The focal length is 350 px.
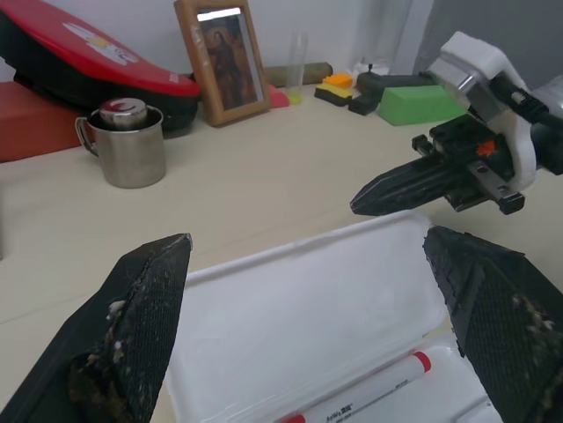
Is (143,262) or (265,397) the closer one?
(143,262)

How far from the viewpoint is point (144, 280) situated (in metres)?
0.070

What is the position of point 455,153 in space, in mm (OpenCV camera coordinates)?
(115, -40, 230)

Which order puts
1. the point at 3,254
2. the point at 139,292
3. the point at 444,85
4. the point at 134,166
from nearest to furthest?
the point at 139,292 → the point at 444,85 → the point at 3,254 → the point at 134,166

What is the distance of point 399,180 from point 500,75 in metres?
0.088

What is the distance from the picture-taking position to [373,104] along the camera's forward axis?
2.218 ft

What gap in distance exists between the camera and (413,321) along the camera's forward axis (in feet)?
0.832

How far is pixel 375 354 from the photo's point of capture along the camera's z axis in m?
0.238

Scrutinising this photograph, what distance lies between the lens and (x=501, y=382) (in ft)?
0.228

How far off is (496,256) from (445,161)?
0.185 metres

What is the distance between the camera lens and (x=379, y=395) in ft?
0.736

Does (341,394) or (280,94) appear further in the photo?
(280,94)

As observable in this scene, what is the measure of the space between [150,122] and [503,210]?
349 mm

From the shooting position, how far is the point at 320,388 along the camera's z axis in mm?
218

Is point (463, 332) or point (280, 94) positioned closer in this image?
point (463, 332)

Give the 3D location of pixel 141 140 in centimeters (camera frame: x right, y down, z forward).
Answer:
(-14.9, -7.8, 36.3)

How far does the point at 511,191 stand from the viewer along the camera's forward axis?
20.8 cm

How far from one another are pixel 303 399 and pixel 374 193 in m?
0.142

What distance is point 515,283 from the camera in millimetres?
68

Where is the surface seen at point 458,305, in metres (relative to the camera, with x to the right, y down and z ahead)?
(0.043, 0.022, 0.085)

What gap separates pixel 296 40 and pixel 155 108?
339 mm

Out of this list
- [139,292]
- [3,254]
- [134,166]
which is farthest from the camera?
[134,166]

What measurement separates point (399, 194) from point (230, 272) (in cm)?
12.7
